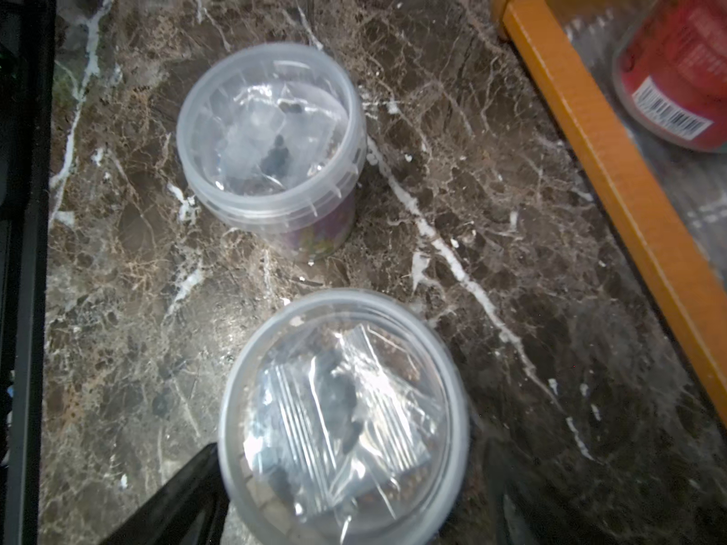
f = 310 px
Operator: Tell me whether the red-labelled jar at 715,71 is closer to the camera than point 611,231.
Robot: yes
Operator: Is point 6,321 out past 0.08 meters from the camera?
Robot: yes
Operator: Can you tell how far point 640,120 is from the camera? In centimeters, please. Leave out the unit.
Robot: 15.4
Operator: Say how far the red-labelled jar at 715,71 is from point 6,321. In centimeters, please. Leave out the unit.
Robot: 35.2
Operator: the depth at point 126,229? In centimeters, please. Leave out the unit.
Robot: 17.4
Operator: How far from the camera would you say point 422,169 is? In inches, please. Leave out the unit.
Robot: 6.9
